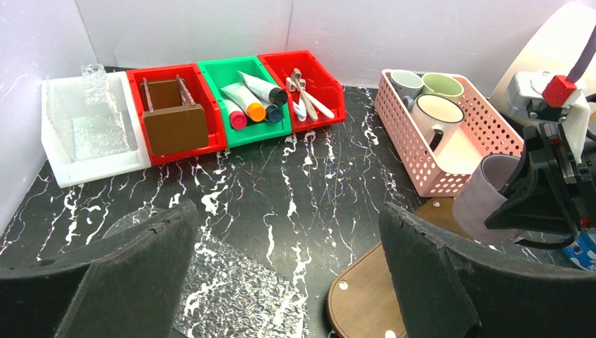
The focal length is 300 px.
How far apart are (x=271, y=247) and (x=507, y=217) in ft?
0.948

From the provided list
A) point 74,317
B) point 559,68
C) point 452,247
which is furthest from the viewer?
point 559,68

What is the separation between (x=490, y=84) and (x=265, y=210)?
28.31 inches

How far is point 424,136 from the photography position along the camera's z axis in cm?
54.3

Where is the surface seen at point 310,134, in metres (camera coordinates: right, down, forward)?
(0.035, -0.074, 0.600)

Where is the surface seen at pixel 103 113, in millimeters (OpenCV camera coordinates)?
(-336, -103, 535)

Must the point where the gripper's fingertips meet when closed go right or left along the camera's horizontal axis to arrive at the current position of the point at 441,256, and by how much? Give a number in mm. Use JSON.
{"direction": "right", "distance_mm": 45}

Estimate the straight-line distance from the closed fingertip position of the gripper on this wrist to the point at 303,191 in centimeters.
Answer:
35.5

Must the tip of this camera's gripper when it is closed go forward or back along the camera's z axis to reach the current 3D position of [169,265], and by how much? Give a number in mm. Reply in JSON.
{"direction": "back", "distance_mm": 36}

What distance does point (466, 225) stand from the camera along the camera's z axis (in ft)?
1.271

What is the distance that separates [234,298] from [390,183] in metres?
0.329

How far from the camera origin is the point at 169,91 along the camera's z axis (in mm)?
543

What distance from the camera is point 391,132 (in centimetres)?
61.4

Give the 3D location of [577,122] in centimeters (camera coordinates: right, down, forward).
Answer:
(22.8, -4.0, 24.0)

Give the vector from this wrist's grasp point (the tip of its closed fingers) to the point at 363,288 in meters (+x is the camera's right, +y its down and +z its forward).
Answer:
(0.092, 0.129, 0.233)

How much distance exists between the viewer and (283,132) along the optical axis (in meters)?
0.544

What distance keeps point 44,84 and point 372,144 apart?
56.6 centimetres

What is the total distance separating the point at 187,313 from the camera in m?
0.359

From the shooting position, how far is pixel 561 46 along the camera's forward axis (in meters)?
0.554

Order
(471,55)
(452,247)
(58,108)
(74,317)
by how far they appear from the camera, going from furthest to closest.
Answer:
(471,55), (58,108), (452,247), (74,317)

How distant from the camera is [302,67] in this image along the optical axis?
66.1 centimetres

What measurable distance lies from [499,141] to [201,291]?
0.599 m

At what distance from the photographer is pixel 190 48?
0.647 m

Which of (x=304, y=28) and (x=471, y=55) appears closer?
(x=304, y=28)

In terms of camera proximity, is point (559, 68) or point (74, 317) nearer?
point (74, 317)

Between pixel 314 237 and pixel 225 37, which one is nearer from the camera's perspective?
pixel 314 237

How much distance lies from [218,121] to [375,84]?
17.44 inches
